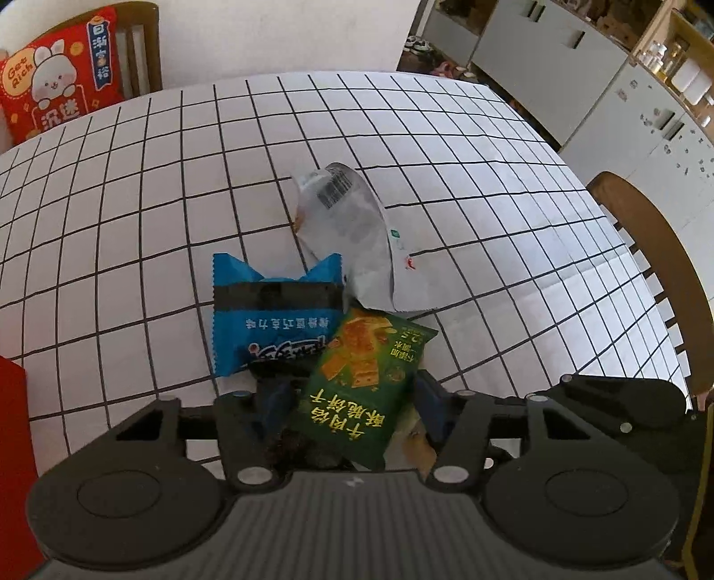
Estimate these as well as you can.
To reach the white wrapper @ (340, 214) in this image, which way should the green packet @ (358, 387) go vertically?
A. down B. up
B
Is the green packet @ (358, 387) wider than what fits between fingers that open to 0.87 inches?
A. Yes B. No
A
In the photo, compared with the blue packet @ (263, 319), is the white wrapper @ (340, 214) down or up?
A. down B. up
B
